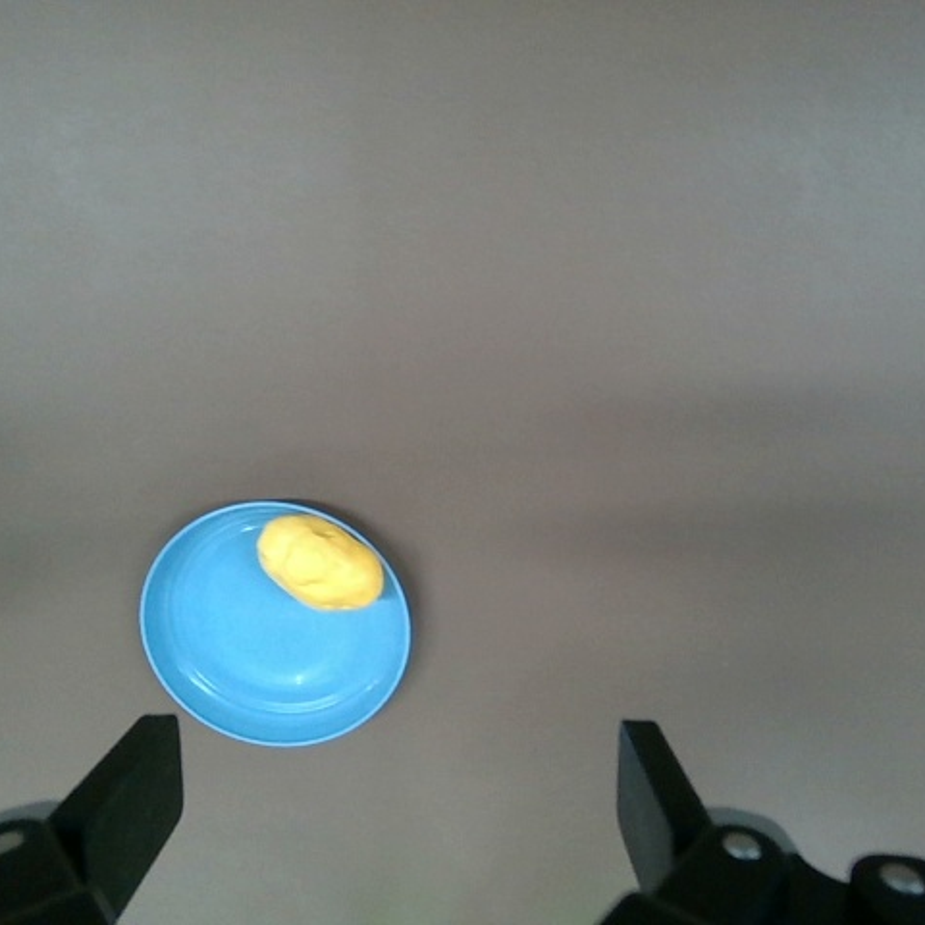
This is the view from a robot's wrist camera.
Prompt: Someone sharing the camera's viewpoint is told to glance toward the yellow potato. With 12 o'clock straight ahead, should they glance nearer 9 o'clock or 3 o'clock?
[a] 9 o'clock
[b] 3 o'clock
Response: [a] 9 o'clock

Prompt: Bucketing x into two bins where bin 0 is the right half, which does the yellow potato fall in, column 1 or column 0?
[a] column 1
[b] column 0
Response: [a] column 1

